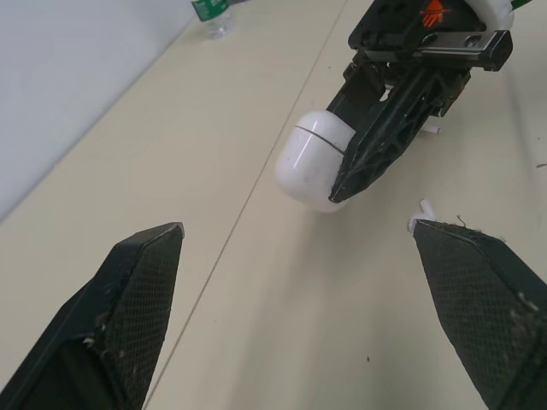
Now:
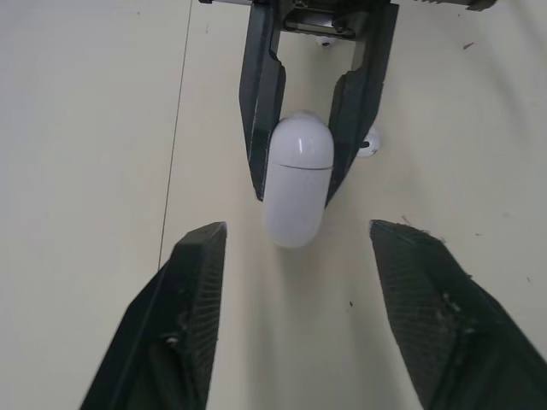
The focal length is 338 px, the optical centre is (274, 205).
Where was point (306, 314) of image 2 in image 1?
[326, 355]
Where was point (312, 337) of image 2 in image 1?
[326, 377]
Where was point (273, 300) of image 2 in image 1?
[301, 333]
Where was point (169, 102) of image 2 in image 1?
[264, 148]
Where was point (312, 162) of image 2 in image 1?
moved
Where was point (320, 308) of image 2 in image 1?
[340, 353]
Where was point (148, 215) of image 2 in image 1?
[217, 232]
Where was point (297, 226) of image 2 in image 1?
moved
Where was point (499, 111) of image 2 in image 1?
out of view
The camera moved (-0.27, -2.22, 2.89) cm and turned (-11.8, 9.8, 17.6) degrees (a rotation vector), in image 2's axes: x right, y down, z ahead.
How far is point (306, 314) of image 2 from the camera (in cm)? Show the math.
Match in image 1: (326, 355)
Lens distortion: small
With the camera's turn undone = (326, 355) rotated by (11.8, -9.8, -17.6) degrees = (296, 264)
Disparity in y = 264 − 314 = -50 px
Pixels from centre = 264 − 205 = 59 px
Depth = (focal length × move down − pixels from centre × move ahead) ÷ disparity = (338 × (-2.22) − 59 × 2.89) ÷ (-50) = (-750.36 − 170.51) ÷ (-50) = -920.87 ÷ (-50) = 18.4 cm
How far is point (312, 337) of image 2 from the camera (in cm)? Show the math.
Match in image 1: (326, 377)
Lens distortion: small
With the camera's turn undone = (326, 377) rotated by (11.8, -9.8, -17.6) degrees = (302, 282)
Disparity in y = 282 − 337 = -55 px
Pixels from centre = 282 − 205 = 77 px
Depth = (focal length × move down − pixels from centre × move ahead) ÷ disparity = (338 × (-2.22) − 77 × 2.89) ÷ (-55) = (-750.36 − 222.53) ÷ (-55) = -972.89 ÷ (-55) = 17.7 cm
